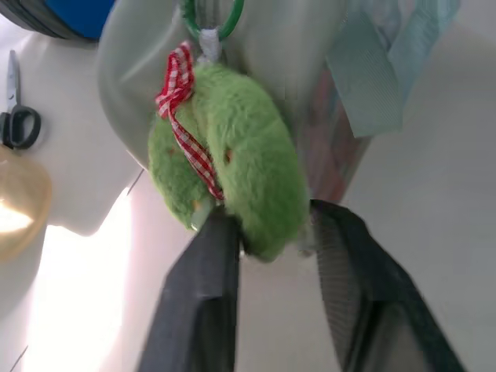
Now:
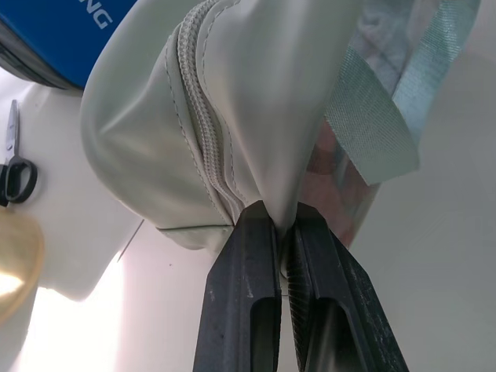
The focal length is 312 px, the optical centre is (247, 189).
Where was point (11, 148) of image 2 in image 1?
[13, 97]
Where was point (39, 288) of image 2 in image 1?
[48, 226]
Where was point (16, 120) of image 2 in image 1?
[16, 70]
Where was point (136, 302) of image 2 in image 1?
[141, 236]
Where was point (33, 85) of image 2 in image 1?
[32, 34]
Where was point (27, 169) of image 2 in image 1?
[31, 117]
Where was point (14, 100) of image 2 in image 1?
[12, 51]
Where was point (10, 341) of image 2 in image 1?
[24, 271]
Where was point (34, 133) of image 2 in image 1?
[36, 82]
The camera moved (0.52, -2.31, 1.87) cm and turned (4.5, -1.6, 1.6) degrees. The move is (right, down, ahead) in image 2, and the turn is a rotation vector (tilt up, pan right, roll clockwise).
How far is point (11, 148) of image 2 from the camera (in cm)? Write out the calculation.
Match in image 1: (13, 97)
Lens distortion: too large to triangulate
Depth by eye ≈ 33.1 cm
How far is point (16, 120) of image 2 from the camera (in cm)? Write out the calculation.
Match in image 1: (16, 70)
Lens distortion: small
Without the rotation = (16, 70) rotated by (-4.5, 1.6, -1.6) degrees = (32, 105)
Shift in x = 32 − 16 = 16 px
Pixels from centre = 32 − 247 = -215 px
Depth = (focal length × move right − pixels from centre × move ahead) / shift = (312 × 0.52 − (-215) × 1.87) / 16 = (162.24 − (-402.05)) / 16 = 564.29 / 16 = 35.3 cm
